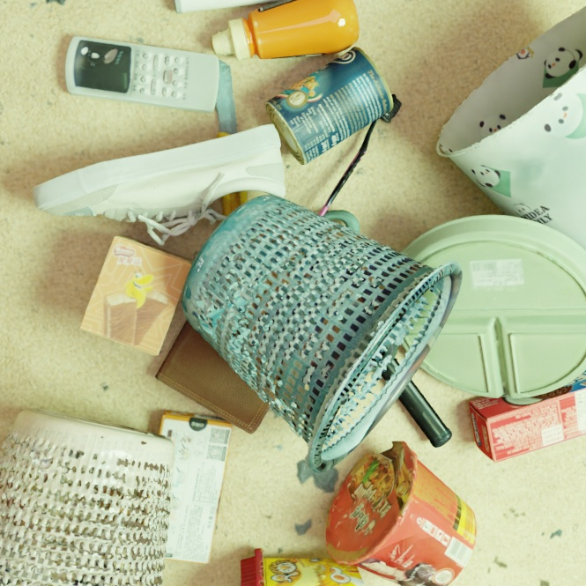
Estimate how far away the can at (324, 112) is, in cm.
82.4
